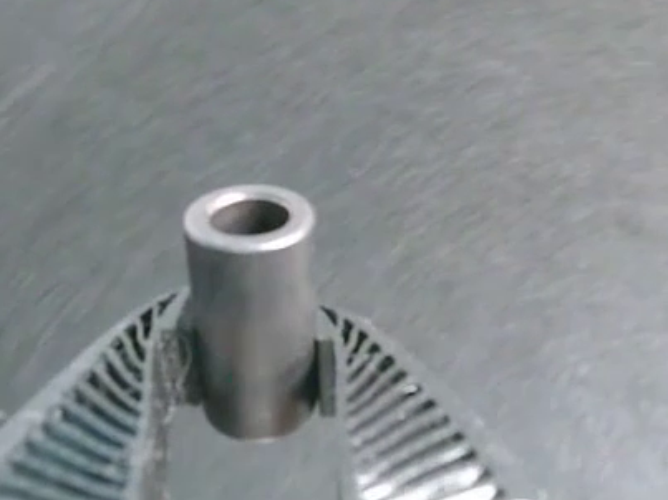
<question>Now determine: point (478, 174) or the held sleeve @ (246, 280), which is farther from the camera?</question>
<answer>point (478, 174)</answer>
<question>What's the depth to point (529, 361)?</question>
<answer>approx. 25.0 cm</answer>
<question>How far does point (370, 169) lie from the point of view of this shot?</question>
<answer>approx. 27.9 cm</answer>
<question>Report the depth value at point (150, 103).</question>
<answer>approx. 28.4 cm</answer>
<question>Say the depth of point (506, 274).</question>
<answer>approx. 26.5 cm</answer>
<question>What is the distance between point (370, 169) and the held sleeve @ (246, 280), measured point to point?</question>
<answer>approx. 17.7 cm</answer>
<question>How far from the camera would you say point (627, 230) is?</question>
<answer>approx. 27.8 cm</answer>
